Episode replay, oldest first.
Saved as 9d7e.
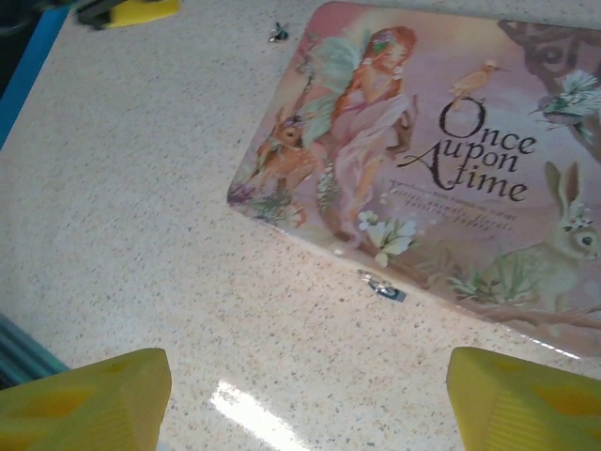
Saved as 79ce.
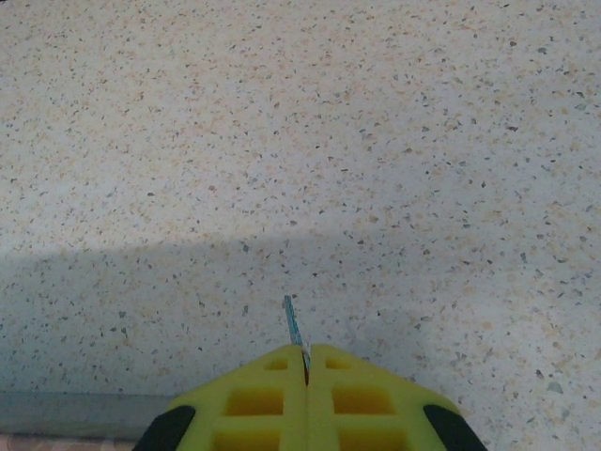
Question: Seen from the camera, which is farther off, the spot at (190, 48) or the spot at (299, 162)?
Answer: the spot at (190, 48)

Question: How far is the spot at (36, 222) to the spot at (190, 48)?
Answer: 150 millimetres

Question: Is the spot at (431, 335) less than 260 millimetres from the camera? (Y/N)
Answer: Y

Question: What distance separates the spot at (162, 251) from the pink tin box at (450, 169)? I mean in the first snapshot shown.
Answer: 297 millimetres

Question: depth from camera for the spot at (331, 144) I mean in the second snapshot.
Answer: 199 millimetres

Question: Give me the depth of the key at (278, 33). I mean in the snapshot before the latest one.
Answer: 400 millimetres

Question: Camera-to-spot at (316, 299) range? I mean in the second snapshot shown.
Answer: 178 millimetres

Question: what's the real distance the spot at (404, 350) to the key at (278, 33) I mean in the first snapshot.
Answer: 346 millimetres

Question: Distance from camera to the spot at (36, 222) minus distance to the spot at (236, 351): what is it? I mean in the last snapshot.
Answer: 52 millimetres

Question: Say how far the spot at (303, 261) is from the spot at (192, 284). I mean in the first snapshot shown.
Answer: 118 millimetres

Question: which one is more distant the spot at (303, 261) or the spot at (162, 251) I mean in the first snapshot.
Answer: the spot at (162, 251)

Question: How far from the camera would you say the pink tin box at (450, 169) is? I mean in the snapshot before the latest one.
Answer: 220 millimetres

